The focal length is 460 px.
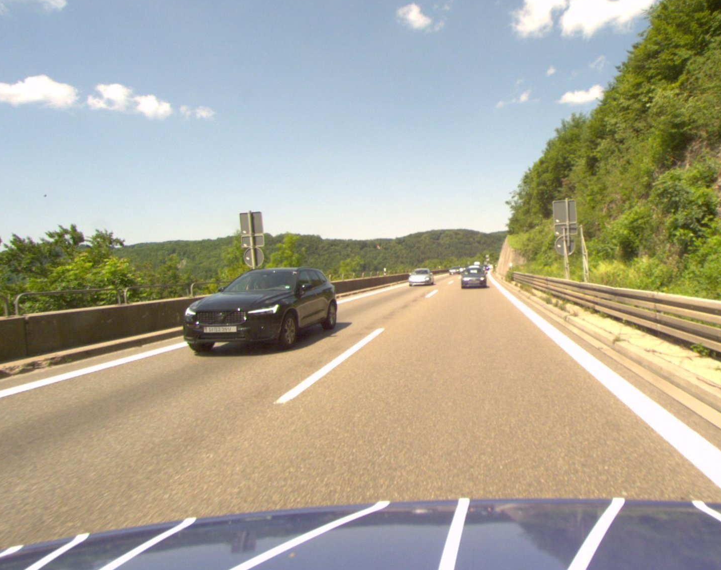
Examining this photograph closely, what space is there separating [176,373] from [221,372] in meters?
0.80

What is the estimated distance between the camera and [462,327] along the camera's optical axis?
459 inches

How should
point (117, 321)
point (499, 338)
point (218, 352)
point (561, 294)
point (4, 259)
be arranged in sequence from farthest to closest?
point (4, 259), point (561, 294), point (117, 321), point (218, 352), point (499, 338)

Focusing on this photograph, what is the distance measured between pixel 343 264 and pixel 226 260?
1653 centimetres

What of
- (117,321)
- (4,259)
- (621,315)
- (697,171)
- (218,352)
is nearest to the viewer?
(621,315)

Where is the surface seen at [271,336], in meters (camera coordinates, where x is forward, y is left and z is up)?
(9.10, 1.48, -0.94)

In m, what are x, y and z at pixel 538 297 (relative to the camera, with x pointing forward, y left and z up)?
(18.05, -7.56, -0.55)

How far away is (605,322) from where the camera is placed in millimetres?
9673

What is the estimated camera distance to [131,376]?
8670mm

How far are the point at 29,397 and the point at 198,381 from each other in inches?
82.6

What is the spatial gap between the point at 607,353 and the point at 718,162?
377 inches

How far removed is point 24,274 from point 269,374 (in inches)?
597

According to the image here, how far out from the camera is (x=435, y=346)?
938cm

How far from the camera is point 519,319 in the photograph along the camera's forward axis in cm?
1273

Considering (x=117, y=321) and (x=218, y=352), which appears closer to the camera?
(x=218, y=352)

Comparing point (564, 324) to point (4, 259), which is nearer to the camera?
point (564, 324)

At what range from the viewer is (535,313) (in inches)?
541

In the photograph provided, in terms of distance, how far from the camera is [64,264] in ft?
62.0

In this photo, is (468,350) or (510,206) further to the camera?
(510,206)

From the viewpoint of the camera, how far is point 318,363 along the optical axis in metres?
8.61

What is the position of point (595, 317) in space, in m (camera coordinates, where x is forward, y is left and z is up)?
(10.78, -6.11, -0.85)

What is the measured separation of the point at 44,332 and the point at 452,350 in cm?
743

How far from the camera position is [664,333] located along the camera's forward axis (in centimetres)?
654
